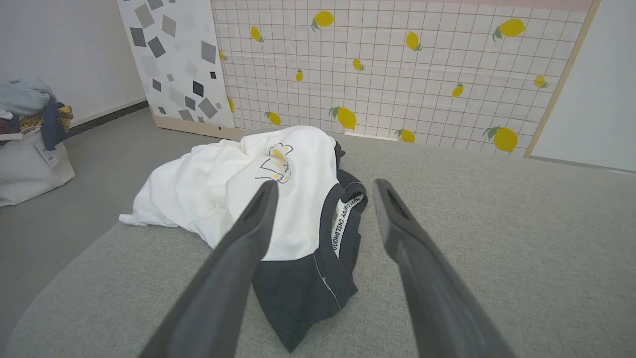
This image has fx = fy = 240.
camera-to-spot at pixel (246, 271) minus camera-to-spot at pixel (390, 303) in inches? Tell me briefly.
-5.5 inches.
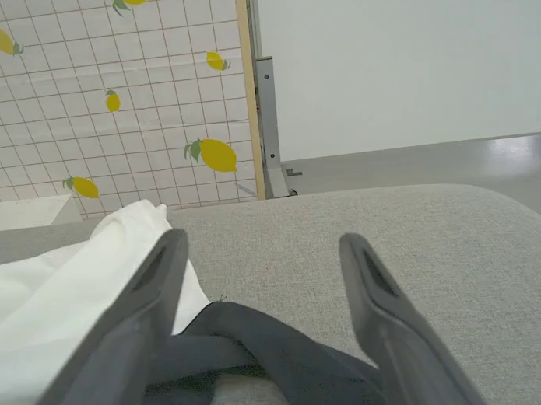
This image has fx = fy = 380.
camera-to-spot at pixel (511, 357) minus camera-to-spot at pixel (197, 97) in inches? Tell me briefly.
-22.0 inches.
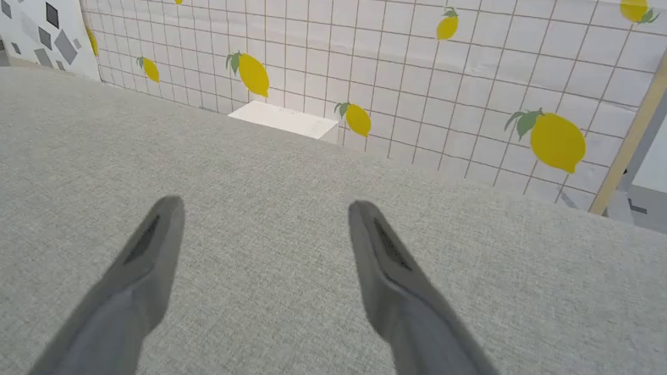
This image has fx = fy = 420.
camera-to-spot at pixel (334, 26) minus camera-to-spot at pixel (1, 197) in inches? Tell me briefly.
22.1 inches.
